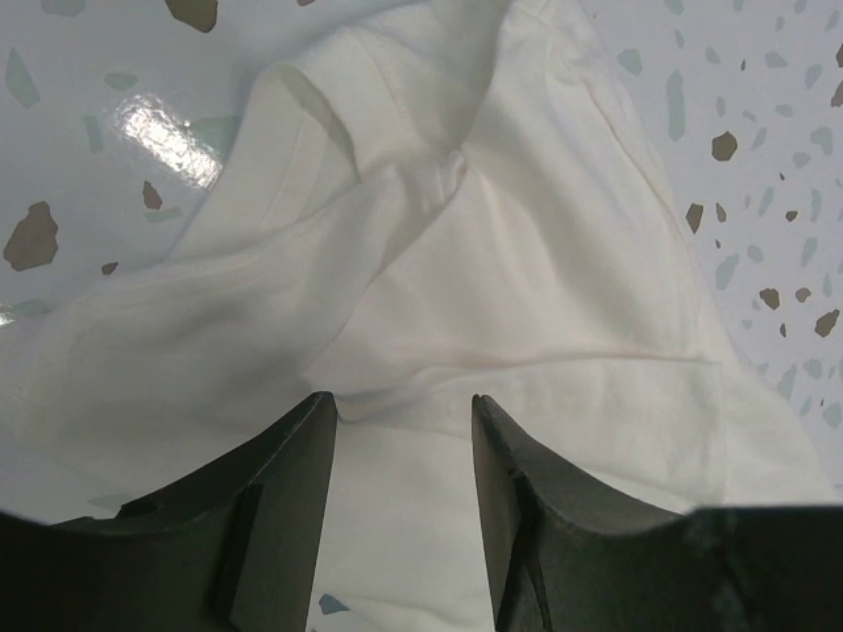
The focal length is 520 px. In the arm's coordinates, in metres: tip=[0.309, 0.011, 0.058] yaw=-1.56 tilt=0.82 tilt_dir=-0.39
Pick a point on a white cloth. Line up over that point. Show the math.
White cloth: pixel (437, 224)
Going straight down, the gripper lands at: (363, 378)
Offset right in the picture ≈ 0.027 m
Offset up in the picture ≈ 0.055 m
Picture right, in the arm's axes = (cos(yaw), sin(yaw)) = (cos(-1.56), sin(-1.56)) = (0.011, -1.000)
Picture up, in the arm's axes = (-sin(yaw), cos(yaw)) = (1.000, 0.011)
Move = offset right · picture right + offset up · picture up = 0.027 · (0.011, -1.000) + 0.055 · (1.000, 0.011) = (0.055, -0.026) m
Target = tip + move = (0.309, 0.011) + (0.055, -0.026) = (0.364, -0.015) m
Length of the move = √(0.055² + (-0.026)²) = 0.061 m
Lined up already (within 0.02 m)? 0.061 ≥ 0.02, so no
